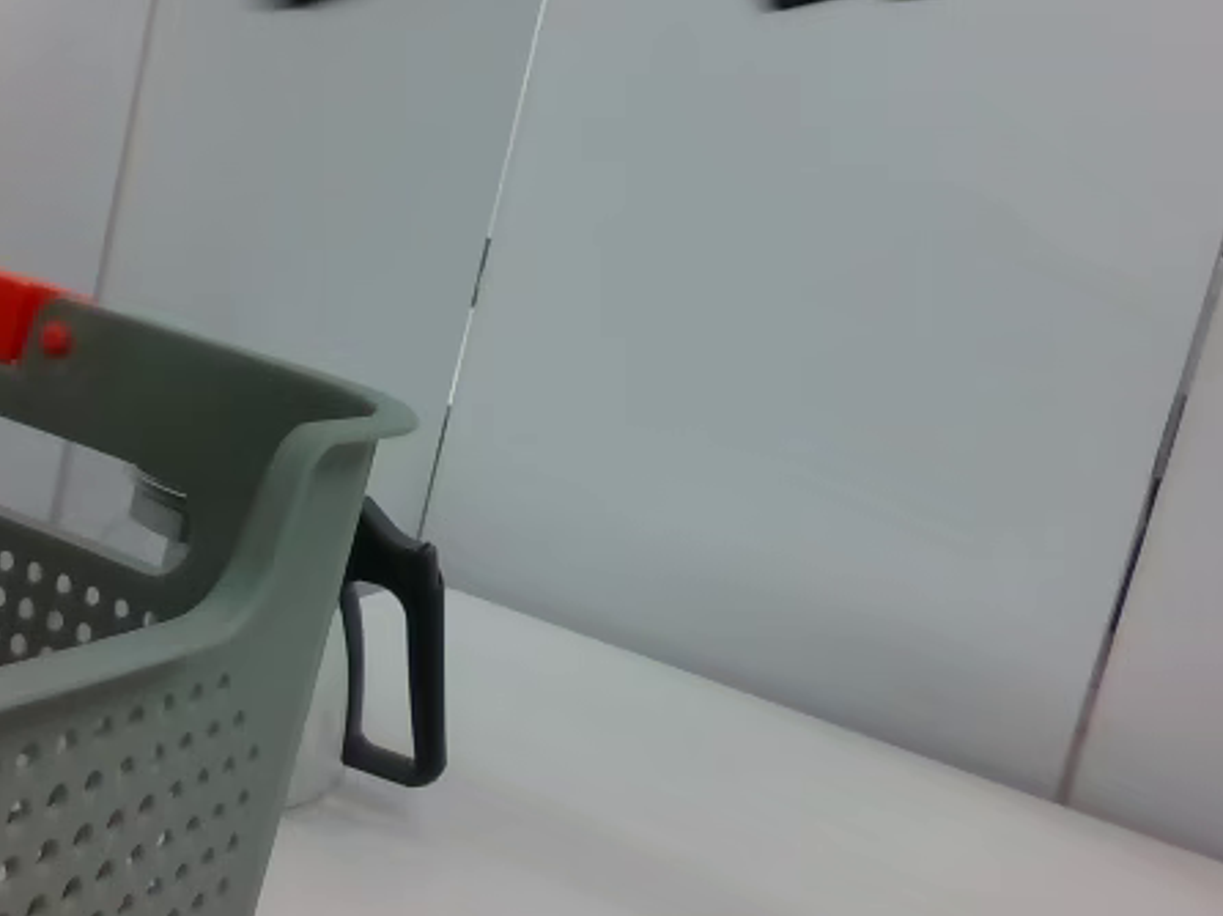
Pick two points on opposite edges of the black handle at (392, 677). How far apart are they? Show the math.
Actual size ~ 10.2 cm
Edge pixels: (390, 521), (395, 782)
Size in the image = sqrt((395 - 390)**2 + (782 - 521)**2) = 261 px
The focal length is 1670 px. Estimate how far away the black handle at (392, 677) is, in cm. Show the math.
Depth = focal length * actual size / size in the image = 1670 * 10.2 / 261 = 65.3 cm
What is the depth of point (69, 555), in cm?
44.9
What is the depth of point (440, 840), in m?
0.64
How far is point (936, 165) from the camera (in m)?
0.90
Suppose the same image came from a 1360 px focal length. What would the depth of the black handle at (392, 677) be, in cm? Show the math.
Depth = focal length * actual size / size in the image = 1360 * 10.2 / 261 = 53.1 cm
